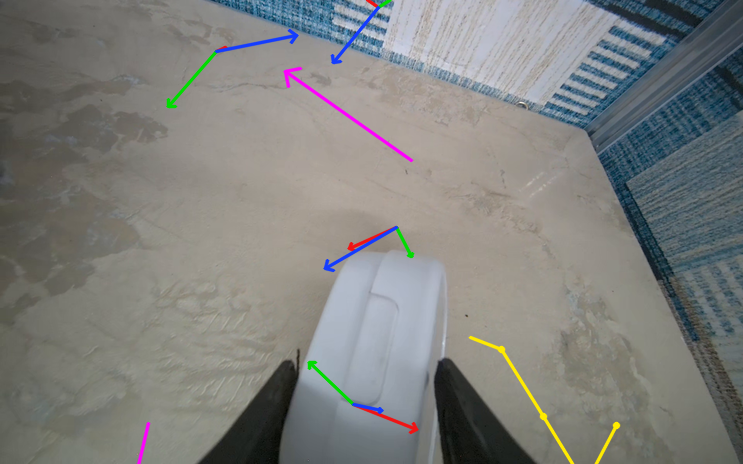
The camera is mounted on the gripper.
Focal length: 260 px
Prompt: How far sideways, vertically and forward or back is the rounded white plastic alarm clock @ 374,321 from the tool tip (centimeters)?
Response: right 0.2 cm, up 2.2 cm, forward 0.3 cm

